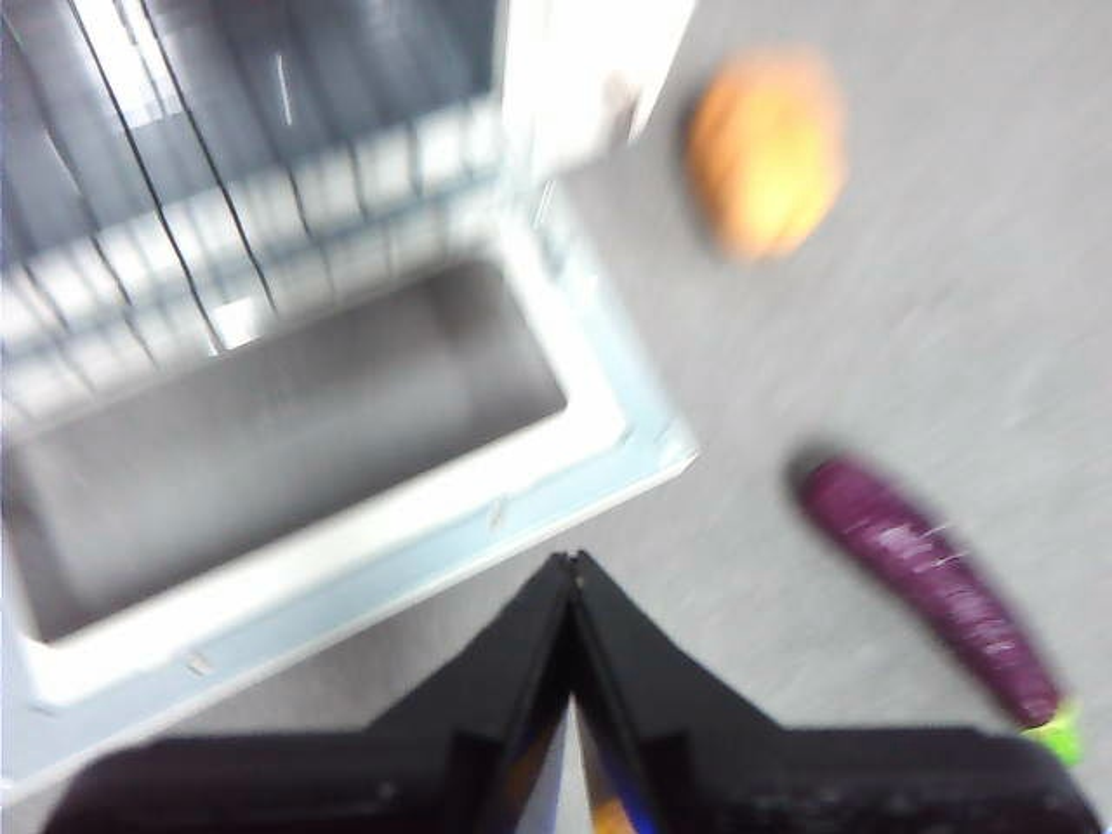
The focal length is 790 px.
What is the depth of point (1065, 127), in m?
0.48
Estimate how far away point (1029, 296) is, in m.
0.45
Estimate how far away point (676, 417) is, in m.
0.41
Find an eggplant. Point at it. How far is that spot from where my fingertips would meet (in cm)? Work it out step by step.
Where the fingertips would meet: pixel (575, 607), depth ≈ 12.3 cm
Eggplant: pixel (847, 499), depth ≈ 37.1 cm
Forward = object depth - fingertip depth = 37.1 - 12.3 = 24.8 cm
Right of the fingertips ≈ 12.9 cm
Down from the fingertips ≈ 0.9 cm
Straight-line distance = √(forward² + right² + down²) = √(24.8² + 12.9² + 0.9²) = 28.0 cm
